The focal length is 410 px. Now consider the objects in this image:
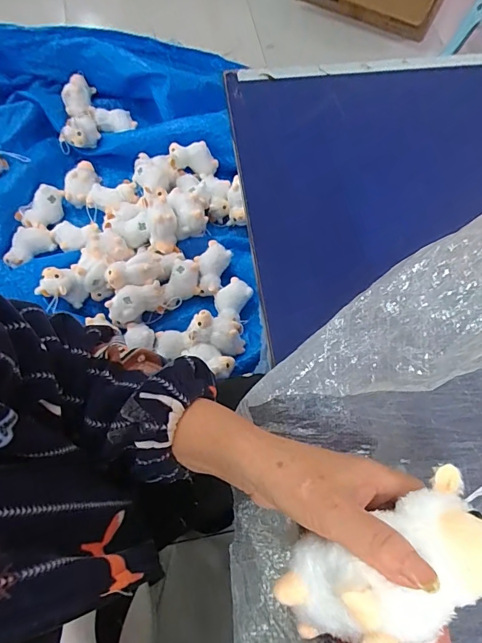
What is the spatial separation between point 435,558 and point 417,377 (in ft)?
0.35

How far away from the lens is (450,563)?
0.20m

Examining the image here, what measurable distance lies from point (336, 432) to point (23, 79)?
1120 millimetres

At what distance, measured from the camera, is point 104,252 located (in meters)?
0.87

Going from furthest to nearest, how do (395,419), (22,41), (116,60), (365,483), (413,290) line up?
(116,60) → (22,41) → (395,419) → (413,290) → (365,483)

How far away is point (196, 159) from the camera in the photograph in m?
1.04

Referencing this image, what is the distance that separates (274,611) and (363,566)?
0.11 m

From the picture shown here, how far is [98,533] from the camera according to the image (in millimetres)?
259

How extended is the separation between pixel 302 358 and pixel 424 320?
0.282 ft

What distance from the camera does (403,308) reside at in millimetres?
275

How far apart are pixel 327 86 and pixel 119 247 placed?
56.4cm

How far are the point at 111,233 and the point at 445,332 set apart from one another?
0.79 meters

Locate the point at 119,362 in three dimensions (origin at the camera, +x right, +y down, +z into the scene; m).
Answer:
(-0.091, 0.032, 0.307)

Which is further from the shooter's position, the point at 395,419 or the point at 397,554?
the point at 395,419

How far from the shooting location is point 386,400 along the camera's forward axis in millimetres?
322

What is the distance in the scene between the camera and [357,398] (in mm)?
312

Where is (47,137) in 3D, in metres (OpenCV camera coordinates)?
(-0.459, -0.436, 1.010)

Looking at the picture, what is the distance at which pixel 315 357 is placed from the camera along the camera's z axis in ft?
0.96

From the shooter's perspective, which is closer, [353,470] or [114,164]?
[353,470]

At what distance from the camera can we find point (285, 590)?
0.757ft

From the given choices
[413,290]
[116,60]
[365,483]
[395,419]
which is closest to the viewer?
[365,483]

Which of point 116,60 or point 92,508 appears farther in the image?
point 116,60

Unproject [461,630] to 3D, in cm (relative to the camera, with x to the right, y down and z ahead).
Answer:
(14.9, 20.9, 26.2)
